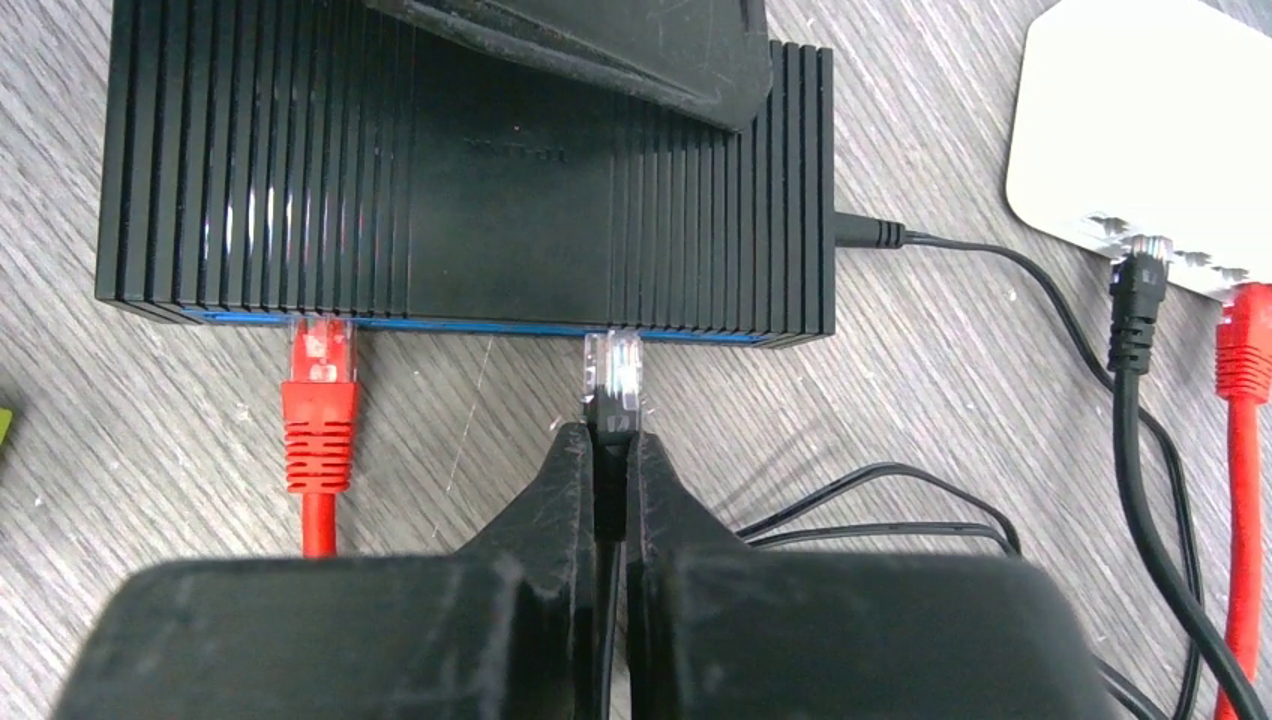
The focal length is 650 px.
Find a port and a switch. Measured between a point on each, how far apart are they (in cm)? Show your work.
Port: at (612, 335), depth: about 13.1 cm
Switch: at (452, 167), depth: about 12.1 cm
Gap across the image: about 4.3 cm
Depth gap = 13.1 - 12.1 = 1.0 cm
Distance = sqrt(gap across the image^2 + depth gap^2) = sqrt(4.3^2 + 1.0^2) = 4.4 cm
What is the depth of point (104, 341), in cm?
13.0
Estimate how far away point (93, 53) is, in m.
0.132
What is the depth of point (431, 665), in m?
0.031
